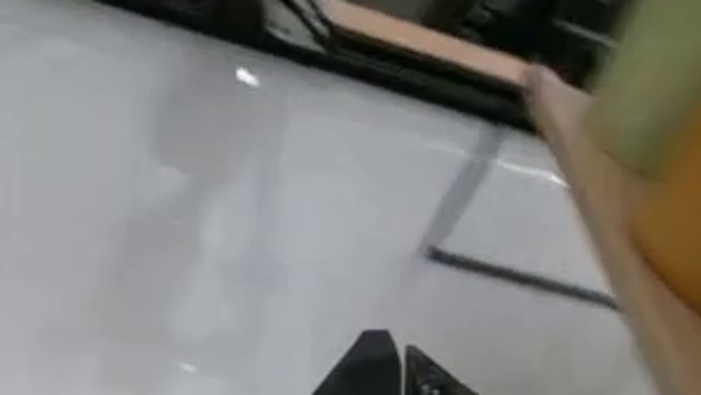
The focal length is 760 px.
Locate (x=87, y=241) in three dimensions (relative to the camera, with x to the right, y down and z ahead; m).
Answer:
(-0.148, 0.025, 0.417)

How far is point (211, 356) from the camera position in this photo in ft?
1.270

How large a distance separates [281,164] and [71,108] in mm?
150

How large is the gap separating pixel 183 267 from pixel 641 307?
248 mm

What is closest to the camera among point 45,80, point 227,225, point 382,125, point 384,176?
point 227,225

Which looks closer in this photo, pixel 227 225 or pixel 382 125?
pixel 227 225

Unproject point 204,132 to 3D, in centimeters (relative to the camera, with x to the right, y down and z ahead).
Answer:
(-10.6, -4.7, 54.5)

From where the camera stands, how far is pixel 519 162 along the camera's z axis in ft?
2.254

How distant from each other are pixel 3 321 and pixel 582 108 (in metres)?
0.324

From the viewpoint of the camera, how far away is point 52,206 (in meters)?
0.429

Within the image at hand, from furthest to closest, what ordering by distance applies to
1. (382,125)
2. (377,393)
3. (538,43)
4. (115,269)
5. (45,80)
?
1. (538,43)
2. (382,125)
3. (45,80)
4. (115,269)
5. (377,393)

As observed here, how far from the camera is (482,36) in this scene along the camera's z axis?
2984 mm

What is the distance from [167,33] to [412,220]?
0.266m

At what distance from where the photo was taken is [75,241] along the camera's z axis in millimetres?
414

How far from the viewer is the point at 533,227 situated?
60.4cm

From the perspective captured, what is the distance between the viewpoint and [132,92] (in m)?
0.552

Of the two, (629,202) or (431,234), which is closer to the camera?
(629,202)

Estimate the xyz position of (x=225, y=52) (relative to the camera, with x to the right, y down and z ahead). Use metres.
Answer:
(-0.108, -0.123, 0.648)

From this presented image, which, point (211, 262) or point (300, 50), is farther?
point (300, 50)

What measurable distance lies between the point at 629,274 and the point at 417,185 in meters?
0.293

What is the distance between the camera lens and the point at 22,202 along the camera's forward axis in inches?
16.67

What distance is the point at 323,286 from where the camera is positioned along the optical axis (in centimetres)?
46.2

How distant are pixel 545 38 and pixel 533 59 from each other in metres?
0.092
